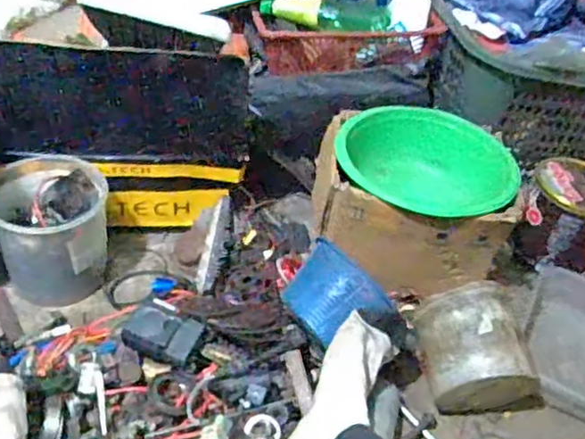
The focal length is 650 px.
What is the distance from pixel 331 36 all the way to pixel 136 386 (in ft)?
2.15

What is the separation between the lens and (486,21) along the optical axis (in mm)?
1175

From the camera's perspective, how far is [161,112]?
1.02 metres

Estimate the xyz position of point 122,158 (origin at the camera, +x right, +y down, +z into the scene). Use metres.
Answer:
(-0.271, -0.098, 1.025)

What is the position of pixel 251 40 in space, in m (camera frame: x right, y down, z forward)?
(-0.071, -0.306, 1.102)

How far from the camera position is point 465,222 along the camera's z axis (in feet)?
3.11

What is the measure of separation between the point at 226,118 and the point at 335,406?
0.50 metres

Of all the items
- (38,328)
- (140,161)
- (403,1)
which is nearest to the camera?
(38,328)

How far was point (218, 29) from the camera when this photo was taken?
0.85m

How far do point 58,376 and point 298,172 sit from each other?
528mm

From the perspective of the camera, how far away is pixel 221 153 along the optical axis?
41.97 inches

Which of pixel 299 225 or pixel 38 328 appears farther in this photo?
pixel 299 225

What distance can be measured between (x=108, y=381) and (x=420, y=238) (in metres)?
0.48

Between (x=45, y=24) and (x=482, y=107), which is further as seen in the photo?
(x=482, y=107)

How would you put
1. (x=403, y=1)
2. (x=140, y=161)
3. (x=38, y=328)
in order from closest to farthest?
(x=38, y=328) < (x=140, y=161) < (x=403, y=1)

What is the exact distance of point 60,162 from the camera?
0.98m

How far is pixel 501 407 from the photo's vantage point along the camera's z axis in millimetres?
875

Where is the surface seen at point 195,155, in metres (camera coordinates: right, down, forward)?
(-0.159, -0.105, 1.056)

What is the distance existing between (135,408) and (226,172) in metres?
0.42

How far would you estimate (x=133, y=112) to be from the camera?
1.01 m

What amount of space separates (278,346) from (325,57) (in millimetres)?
512

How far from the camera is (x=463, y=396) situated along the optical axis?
35.01 inches

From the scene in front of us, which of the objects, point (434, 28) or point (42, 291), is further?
point (434, 28)
